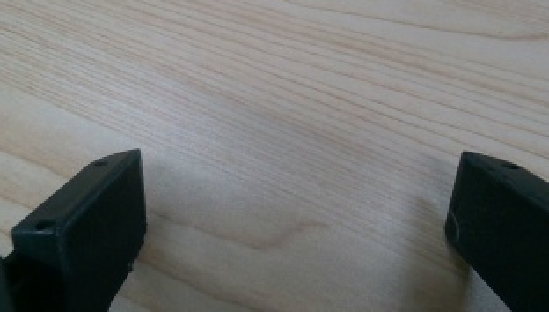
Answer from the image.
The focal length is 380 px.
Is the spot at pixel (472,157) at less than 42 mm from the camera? no
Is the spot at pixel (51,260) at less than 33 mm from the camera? no
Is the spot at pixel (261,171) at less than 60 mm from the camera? no
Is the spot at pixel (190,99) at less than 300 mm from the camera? yes
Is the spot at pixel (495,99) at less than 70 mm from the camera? no
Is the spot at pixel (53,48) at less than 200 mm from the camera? yes
